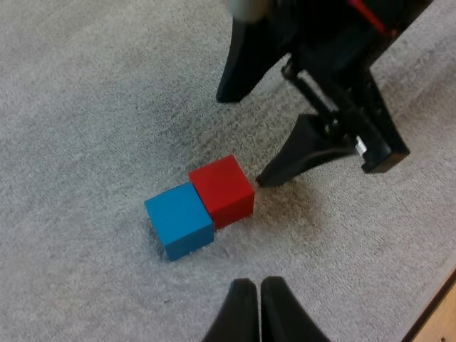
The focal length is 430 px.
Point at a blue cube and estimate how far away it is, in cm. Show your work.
Location: (181, 221)
Endpoints: (166, 191), (195, 249)
Span in pixels = √((195 − 166)² + (249 − 191)²) = 65 px
Physical span ≈ 5.2 cm
Depth = focal length × physical span / span in pixels = 430 × 5.2 / 65 = 34.4 cm
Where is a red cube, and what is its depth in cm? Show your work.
Location: (224, 188)
Endpoints: (210, 163), (239, 219)
Span in pixels = √((239 − 210)² + (219 − 163)²) = 63 px
Physical span ≈ 5.3 cm
Depth = focal length × physical span / span in pixels = 430 × 5.3 / 63 = 36.2 cm
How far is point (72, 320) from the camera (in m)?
0.33
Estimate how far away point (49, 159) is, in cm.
39.1
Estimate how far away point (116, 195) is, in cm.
37.4
